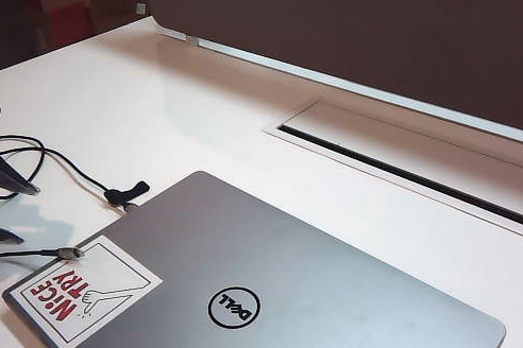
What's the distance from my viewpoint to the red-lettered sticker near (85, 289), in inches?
Around 15.6 in.

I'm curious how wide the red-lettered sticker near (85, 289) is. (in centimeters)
Around 9.0 cm.

